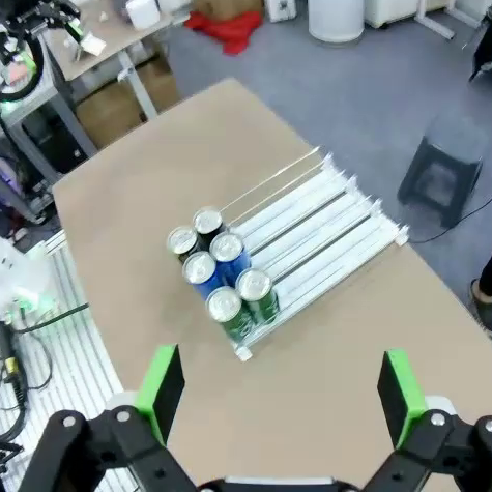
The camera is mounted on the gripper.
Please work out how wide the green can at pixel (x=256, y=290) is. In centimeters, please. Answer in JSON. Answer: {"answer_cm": 4.5}
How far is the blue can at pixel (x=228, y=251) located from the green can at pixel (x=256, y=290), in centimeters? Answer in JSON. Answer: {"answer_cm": 7.9}
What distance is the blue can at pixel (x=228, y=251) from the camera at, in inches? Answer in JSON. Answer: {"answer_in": 22.4}
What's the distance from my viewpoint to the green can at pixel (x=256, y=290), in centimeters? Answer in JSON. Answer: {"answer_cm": 53.7}
